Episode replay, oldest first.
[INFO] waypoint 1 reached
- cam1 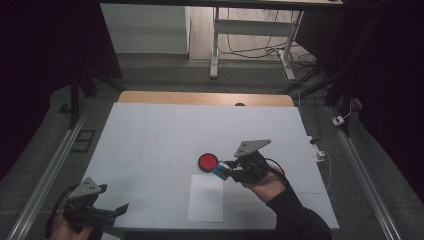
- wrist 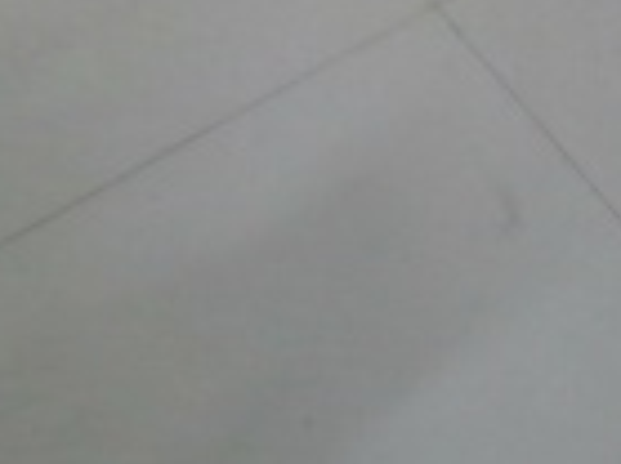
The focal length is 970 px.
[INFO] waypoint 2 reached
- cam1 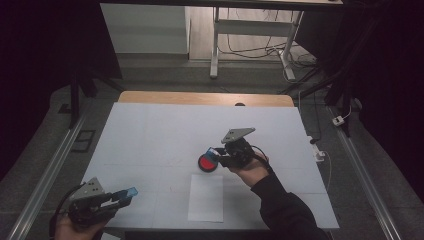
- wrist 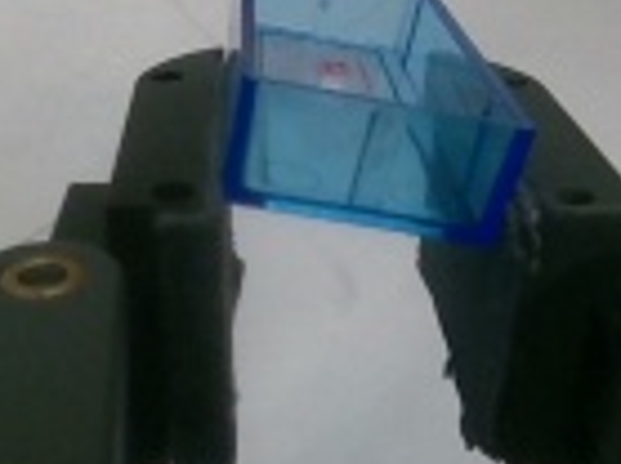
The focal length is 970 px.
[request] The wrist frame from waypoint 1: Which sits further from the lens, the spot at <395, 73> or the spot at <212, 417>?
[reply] The spot at <395, 73>
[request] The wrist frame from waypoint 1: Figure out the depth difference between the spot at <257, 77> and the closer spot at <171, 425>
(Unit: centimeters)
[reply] 3.2 centimetres
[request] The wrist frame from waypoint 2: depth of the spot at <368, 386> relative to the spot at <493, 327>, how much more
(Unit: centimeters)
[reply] 9.8 centimetres
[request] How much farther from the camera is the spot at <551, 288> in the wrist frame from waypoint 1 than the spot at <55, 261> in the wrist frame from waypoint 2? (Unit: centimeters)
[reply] 11.4 centimetres
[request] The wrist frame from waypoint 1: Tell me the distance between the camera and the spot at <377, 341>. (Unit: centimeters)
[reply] 18.4 centimetres
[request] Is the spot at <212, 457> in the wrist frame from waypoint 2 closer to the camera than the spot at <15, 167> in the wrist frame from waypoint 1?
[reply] Yes
